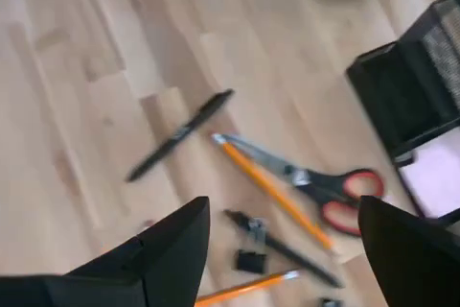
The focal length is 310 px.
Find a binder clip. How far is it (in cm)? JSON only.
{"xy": [250, 263], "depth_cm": 30.8}
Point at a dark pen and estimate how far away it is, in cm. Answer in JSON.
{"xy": [220, 97], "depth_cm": 33.9}
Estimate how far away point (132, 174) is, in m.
0.320
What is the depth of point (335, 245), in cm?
32.4
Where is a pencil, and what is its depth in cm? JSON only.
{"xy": [241, 161], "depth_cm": 32.7}
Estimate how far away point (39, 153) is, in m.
0.317
